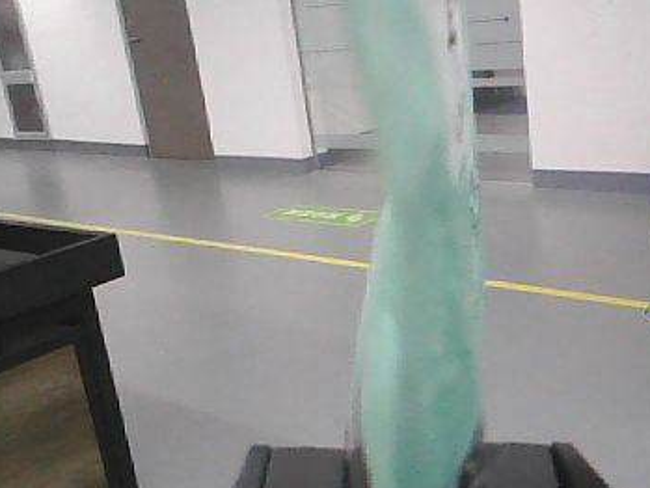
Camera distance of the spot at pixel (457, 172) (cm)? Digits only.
8
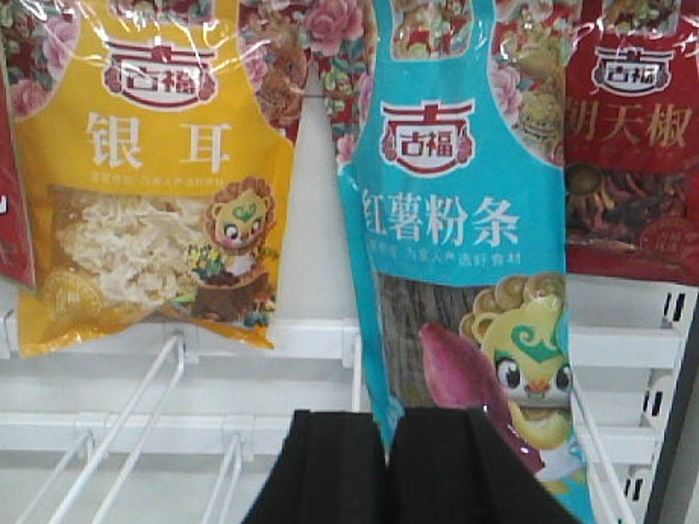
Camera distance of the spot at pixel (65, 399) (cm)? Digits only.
66
